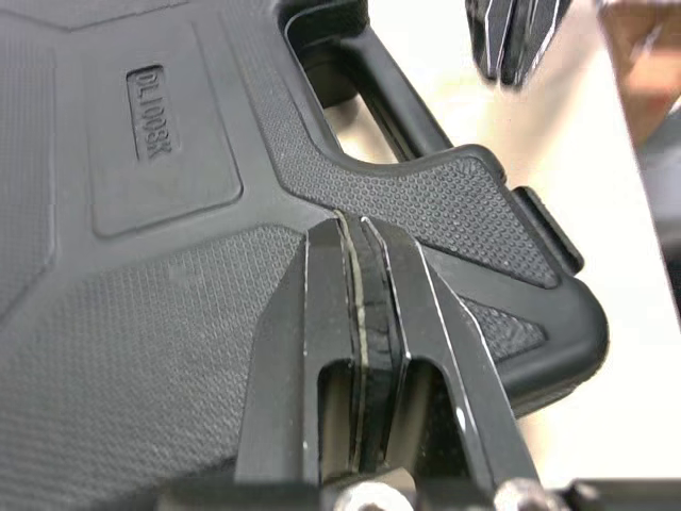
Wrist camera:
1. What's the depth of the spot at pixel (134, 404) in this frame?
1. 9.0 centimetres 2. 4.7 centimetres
1.
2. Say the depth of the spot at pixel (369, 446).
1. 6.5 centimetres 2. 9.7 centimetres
1.
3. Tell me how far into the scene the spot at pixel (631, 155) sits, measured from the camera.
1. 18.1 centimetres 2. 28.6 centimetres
1.
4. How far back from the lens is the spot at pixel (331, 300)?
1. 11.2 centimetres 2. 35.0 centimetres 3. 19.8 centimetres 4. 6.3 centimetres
4.
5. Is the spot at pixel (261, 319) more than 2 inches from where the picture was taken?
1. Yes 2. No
1.
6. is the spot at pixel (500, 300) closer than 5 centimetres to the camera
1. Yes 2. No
2.
